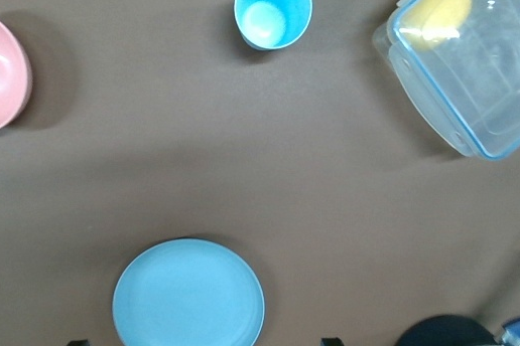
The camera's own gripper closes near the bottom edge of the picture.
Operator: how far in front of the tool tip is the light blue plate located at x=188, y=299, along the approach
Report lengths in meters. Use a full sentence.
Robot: In the gripper's forward direction, the gap from the tips to the light blue plate located at x=188, y=299 measures 0.356 meters.
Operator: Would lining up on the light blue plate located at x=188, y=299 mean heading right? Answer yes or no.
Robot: No.
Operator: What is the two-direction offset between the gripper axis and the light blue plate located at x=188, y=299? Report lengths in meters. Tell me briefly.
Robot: Go 0.046 meters to the left and 0.114 meters down.
